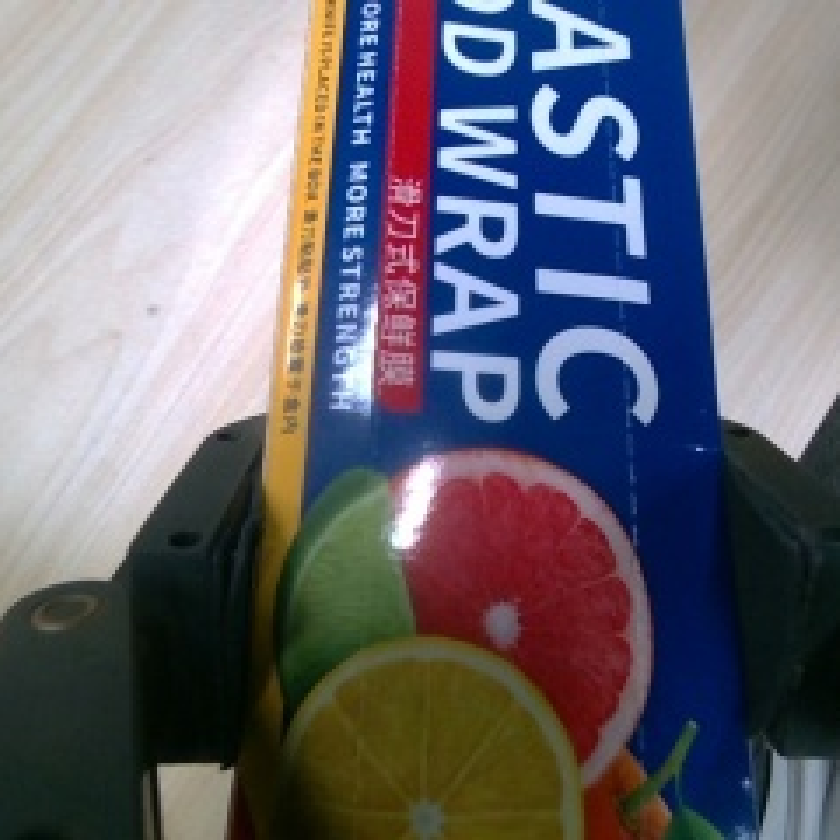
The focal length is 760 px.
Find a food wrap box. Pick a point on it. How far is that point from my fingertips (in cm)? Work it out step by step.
Where the fingertips would meet: pixel (468, 470), depth ≈ 11.4 cm
Food wrap box: pixel (498, 677), depth ≈ 7.5 cm
Ahead = object depth - fingertip depth = 7.5 - 11.4 = -3.9 cm
Right of the fingertips ≈ 0.0 cm
Down from the fingertips ≈ 1.8 cm
Total distance = √(ahead² + right² + down²) = √((-3.9)² + 0.0² + 1.8²) = 4.3 cm
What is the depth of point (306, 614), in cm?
7.8
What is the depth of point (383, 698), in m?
0.074
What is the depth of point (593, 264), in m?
0.095
